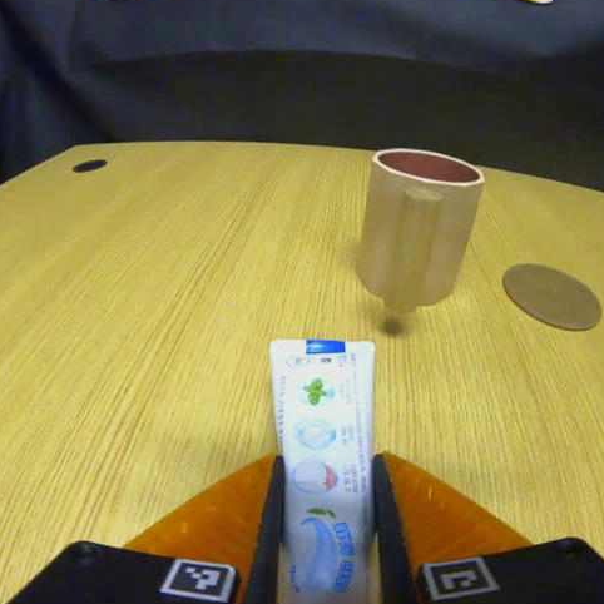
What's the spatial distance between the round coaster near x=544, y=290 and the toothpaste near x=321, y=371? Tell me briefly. I get 23.5 cm.
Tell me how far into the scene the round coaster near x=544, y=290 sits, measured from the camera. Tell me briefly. The round coaster near x=544, y=290 sits about 28.6 cm away.
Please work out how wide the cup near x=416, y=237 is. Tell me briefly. Just about 6.5 cm.
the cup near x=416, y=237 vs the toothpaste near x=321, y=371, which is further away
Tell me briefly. The cup.
